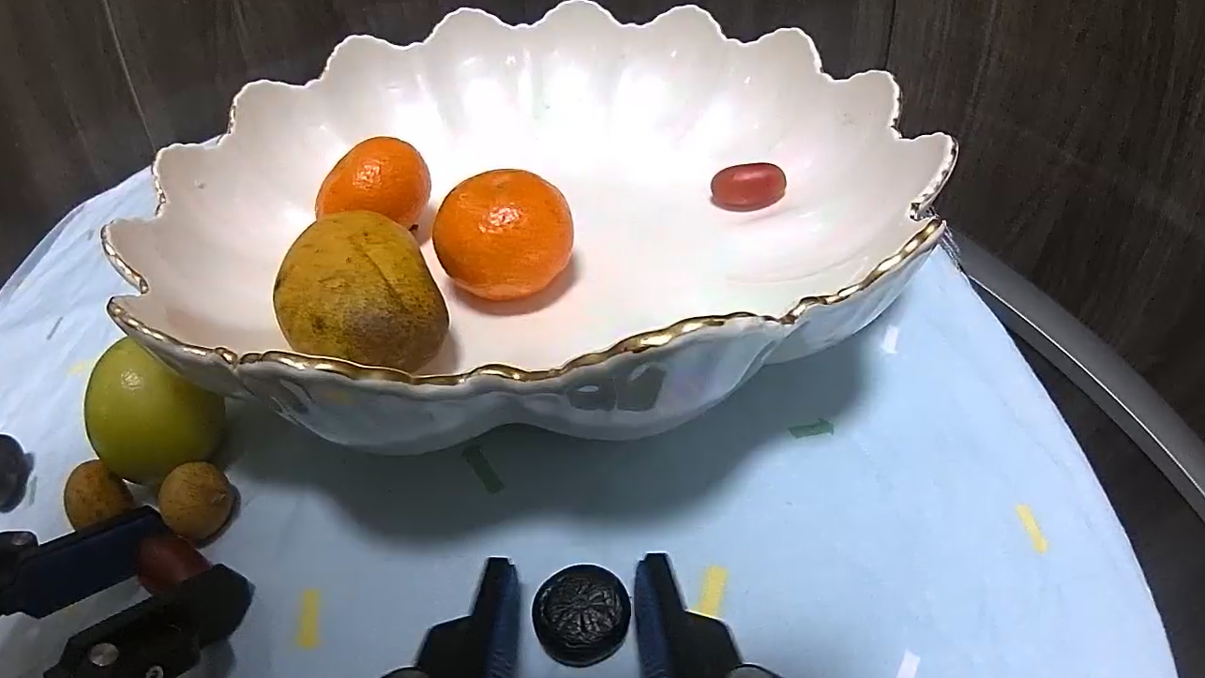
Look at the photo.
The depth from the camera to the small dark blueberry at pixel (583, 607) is 5 inches.
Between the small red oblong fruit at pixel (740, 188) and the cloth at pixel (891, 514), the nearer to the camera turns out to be the cloth.
